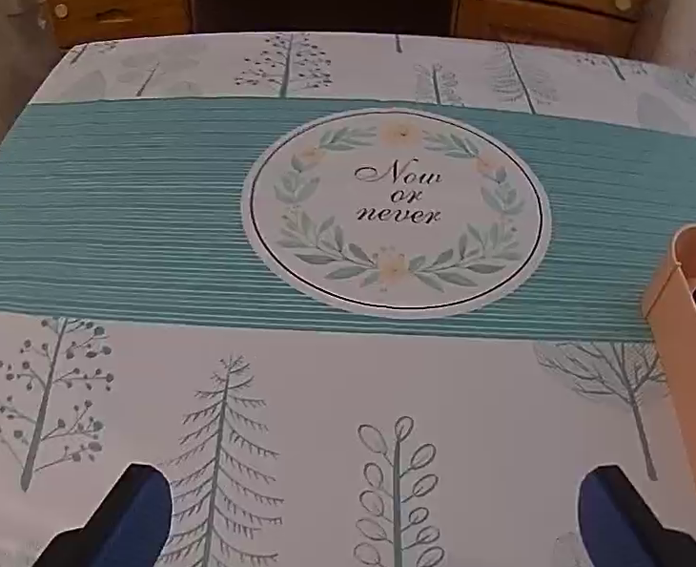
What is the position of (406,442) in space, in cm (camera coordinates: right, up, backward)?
(3.0, -8.3, -29.7)

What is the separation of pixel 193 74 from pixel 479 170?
296 millimetres

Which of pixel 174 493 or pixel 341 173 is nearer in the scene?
pixel 174 493

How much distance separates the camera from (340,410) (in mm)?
309

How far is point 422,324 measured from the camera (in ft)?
1.142

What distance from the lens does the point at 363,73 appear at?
0.542 metres

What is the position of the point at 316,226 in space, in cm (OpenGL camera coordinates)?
(-2.2, 3.9, -40.0)

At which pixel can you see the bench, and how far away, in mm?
(296, 466), 287 mm

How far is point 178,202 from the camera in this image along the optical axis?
1.366 feet

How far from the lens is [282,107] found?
49.8 centimetres

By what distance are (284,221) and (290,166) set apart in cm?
6.2

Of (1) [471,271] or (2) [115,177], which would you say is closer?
(1) [471,271]

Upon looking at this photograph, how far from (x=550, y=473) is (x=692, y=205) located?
290 millimetres

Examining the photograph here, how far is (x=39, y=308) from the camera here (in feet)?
1.147

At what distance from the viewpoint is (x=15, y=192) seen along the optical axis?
427 millimetres

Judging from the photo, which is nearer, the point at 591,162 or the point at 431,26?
the point at 591,162

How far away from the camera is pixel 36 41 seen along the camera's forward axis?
4.153 feet

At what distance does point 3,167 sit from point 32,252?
0.130 m
